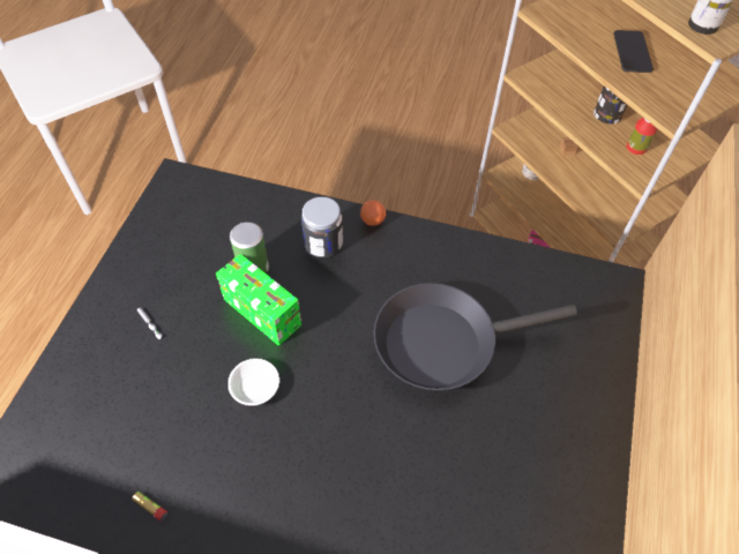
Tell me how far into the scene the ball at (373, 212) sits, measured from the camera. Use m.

Roughly 1.50 metres from the viewpoint.

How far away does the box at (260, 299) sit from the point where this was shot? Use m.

I'd estimate 1.31 metres.

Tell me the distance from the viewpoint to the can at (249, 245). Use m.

Roughly 1.36 metres from the viewpoint.

